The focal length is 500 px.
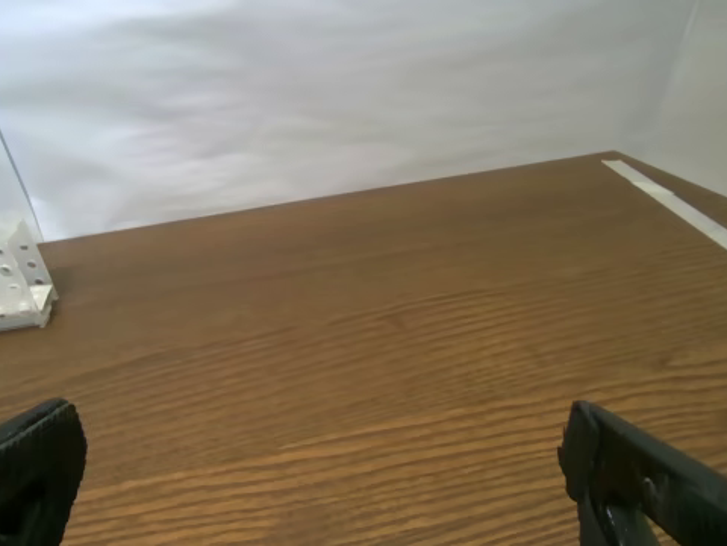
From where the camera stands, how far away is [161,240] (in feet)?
1.85

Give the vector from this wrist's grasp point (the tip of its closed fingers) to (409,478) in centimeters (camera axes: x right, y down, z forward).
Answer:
(3.5, 8.7, 19.0)

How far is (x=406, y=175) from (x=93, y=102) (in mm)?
388

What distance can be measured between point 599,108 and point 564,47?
0.357 feet

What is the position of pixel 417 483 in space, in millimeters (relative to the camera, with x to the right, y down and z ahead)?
(30, 120, 286)

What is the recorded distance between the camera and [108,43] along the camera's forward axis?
49.7cm

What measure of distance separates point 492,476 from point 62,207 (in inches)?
21.55

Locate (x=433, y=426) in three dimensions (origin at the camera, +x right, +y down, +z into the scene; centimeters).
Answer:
(4.4, 9.9, 32.1)

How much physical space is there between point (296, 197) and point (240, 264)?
164 millimetres

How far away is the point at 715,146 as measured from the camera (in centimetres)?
73.7

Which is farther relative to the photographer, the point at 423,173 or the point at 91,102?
the point at 423,173

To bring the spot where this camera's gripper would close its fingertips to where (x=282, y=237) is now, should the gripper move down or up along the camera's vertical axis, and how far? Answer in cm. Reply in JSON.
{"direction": "up", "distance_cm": 7.2}

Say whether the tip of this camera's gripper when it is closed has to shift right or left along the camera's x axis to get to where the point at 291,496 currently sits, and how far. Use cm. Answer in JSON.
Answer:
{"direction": "left", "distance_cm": 3.3}

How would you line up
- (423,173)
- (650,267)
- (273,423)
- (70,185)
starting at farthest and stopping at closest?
(423,173), (70,185), (650,267), (273,423)

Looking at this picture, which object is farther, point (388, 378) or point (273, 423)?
point (388, 378)

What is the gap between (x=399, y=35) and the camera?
575mm

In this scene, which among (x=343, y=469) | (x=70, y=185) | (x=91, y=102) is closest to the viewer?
(x=343, y=469)

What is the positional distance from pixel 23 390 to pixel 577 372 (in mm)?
412

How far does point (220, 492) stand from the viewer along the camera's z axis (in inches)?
11.07

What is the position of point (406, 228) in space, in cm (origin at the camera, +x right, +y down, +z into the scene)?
(4.7, -5.0, 56.6)

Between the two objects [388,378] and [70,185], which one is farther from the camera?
[70,185]

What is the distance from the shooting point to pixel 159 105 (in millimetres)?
540

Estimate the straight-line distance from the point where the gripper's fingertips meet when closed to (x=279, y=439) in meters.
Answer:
0.23

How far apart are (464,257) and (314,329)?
18.0 cm

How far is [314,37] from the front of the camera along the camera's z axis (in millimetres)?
549

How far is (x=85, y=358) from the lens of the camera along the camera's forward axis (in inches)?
15.26

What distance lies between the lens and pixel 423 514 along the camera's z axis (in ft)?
0.88
